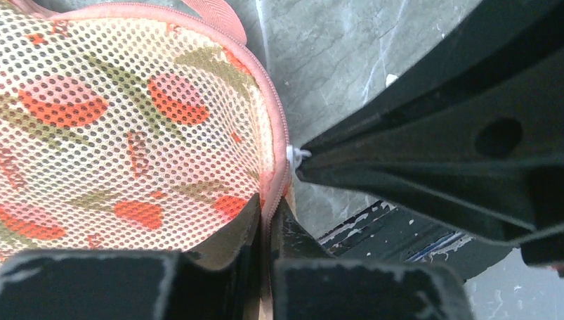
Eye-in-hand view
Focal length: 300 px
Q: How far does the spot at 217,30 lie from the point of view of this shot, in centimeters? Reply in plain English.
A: In camera coordinates, the spot at 217,30 has a depth of 12.7 centimeters.
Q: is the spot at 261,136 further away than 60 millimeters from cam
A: Yes.
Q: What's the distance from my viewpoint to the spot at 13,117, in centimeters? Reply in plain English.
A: The depth of the spot at 13,117 is 12.8 centimeters.
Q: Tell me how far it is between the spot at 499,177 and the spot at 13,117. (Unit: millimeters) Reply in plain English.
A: The Euclidean distance from the spot at 499,177 to the spot at 13,117 measures 184 millimeters.
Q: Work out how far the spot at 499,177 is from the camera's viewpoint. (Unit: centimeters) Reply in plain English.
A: Seen from the camera, the spot at 499,177 lies at a depth of 8.8 centimeters.
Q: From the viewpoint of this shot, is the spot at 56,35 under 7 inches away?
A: Yes.
